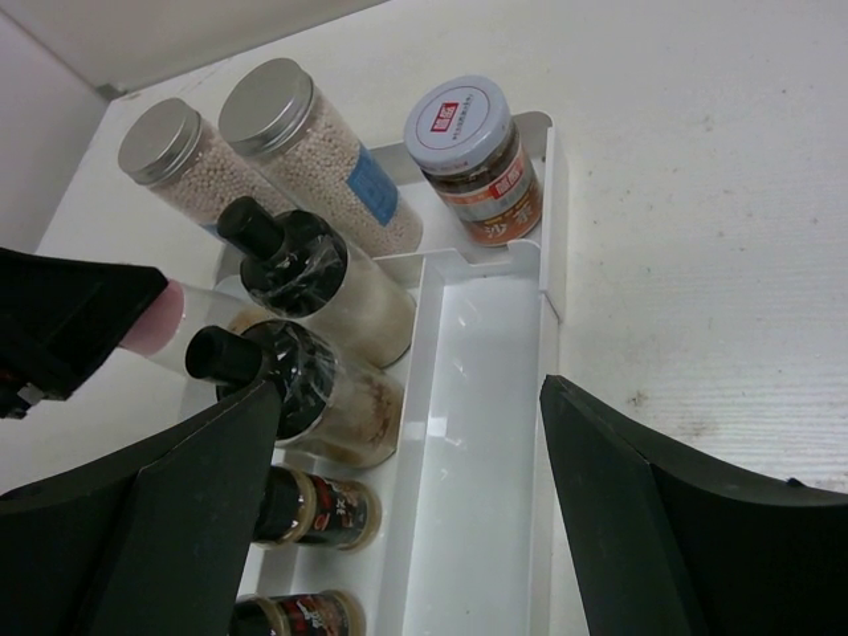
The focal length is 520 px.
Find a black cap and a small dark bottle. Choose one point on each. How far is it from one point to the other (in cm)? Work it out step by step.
Black cap: at (245, 224), depth ≈ 24.7 cm
Small dark bottle: at (305, 272), depth ≈ 26.5 cm
Offset across the image ≈ 3.2 cm
Depth offset = 26.5 - 24.7 = 1.8 cm
Total distance = √(offset across the image² + depth offset²) = √(3.2² + 1.8²) = 3.7 cm
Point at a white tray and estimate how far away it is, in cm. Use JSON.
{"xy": [457, 559], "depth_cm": 28.4}
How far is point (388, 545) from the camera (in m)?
0.286
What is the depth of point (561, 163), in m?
0.338
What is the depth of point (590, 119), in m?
0.371
